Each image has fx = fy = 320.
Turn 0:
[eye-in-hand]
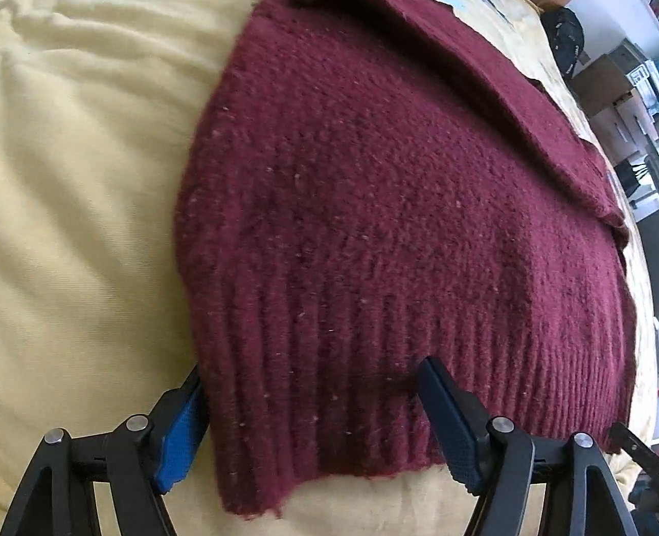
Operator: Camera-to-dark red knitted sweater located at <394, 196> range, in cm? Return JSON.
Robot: {"estimate_cm": 14.2}
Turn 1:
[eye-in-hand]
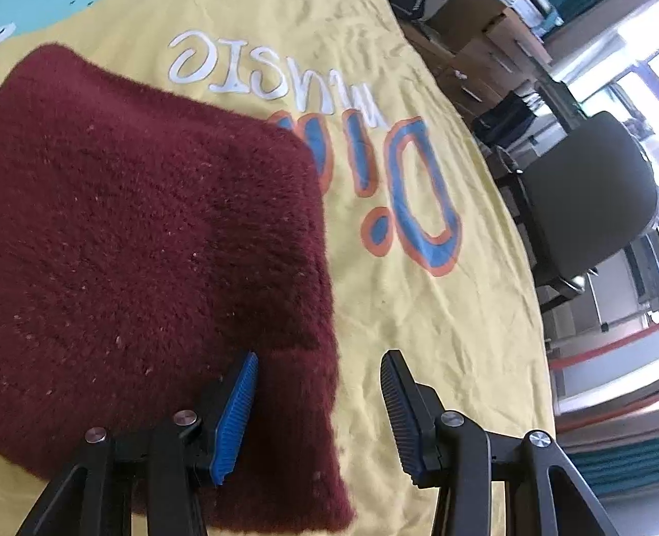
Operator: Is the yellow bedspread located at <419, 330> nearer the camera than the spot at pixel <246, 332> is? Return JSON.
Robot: {"estimate": false}
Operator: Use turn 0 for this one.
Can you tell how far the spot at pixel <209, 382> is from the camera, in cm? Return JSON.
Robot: {"estimate_cm": 9.6}
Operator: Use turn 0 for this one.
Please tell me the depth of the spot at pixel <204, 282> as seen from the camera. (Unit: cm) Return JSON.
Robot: {"estimate_cm": 10.4}
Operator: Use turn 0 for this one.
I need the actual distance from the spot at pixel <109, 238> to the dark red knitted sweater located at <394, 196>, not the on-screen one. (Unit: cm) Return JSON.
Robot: {"estimate_cm": 12.6}
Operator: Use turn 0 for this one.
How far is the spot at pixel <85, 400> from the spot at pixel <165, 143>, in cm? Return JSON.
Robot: {"estimate_cm": 11.5}
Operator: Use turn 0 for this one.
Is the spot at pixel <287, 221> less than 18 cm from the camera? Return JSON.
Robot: {"estimate": true}
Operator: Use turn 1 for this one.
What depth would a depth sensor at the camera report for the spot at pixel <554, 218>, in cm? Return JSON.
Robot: {"estimate_cm": 78.2}
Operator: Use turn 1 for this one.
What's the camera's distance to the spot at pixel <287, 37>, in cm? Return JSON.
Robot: {"estimate_cm": 35.2}
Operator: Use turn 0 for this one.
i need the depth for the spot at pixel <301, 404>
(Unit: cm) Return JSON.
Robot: {"estimate_cm": 11.0}
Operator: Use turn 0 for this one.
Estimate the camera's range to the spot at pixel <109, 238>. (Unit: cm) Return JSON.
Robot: {"estimate_cm": 10.2}
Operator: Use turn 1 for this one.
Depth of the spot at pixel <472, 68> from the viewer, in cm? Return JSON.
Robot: {"estimate_cm": 123.2}
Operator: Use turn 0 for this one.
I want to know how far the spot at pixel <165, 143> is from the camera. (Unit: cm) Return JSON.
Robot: {"estimate_cm": 12.3}
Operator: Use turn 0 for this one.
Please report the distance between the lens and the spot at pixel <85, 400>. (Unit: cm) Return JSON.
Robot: {"estimate_cm": 8.2}
